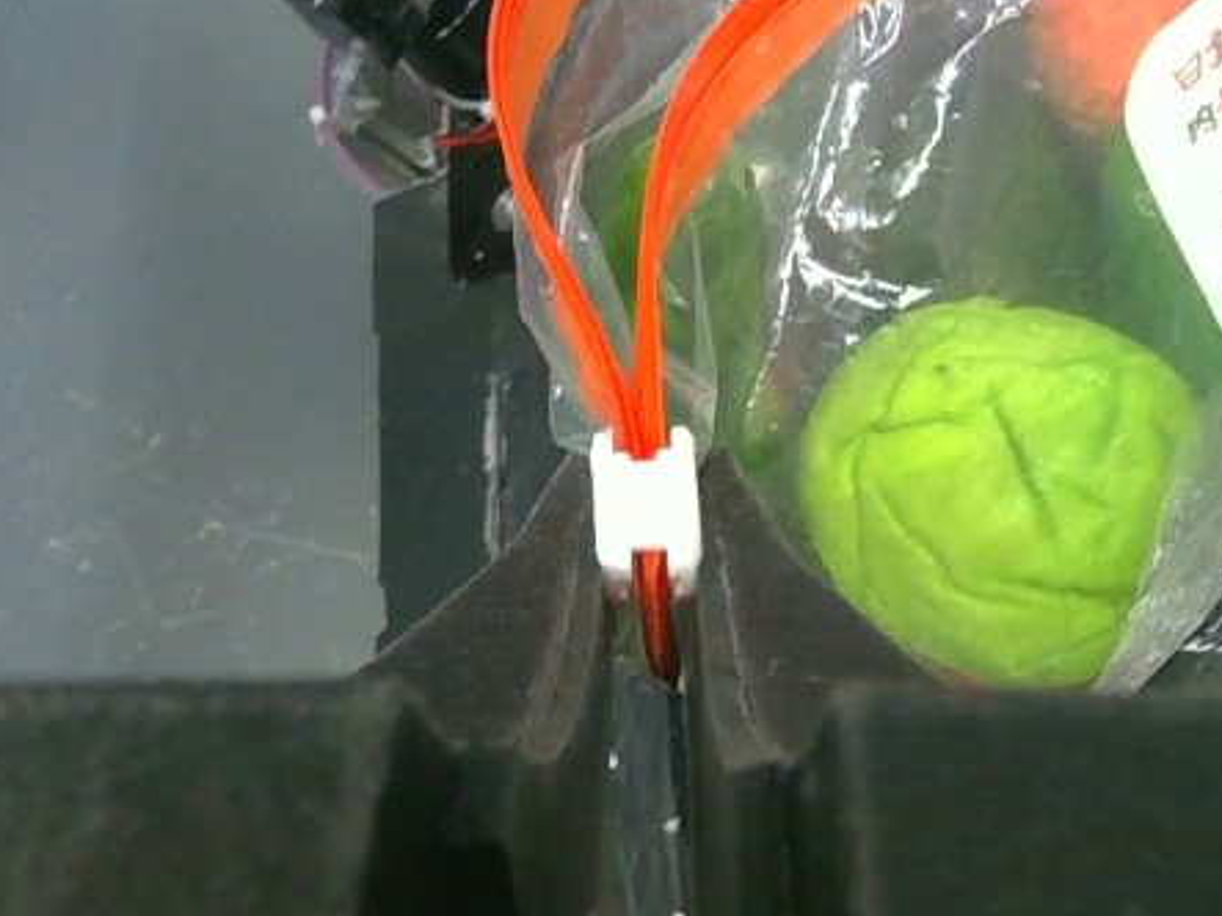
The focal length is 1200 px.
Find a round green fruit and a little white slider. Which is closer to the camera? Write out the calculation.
Round green fruit: pixel (1002, 451), depth ≈ 19.9 cm
Little white slider: pixel (644, 503), depth ≈ 11.5 cm
Depths: 11.5 < 19.9
Answer: little white slider
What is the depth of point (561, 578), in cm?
9.8
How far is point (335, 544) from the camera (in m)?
0.473
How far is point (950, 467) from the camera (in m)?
0.197
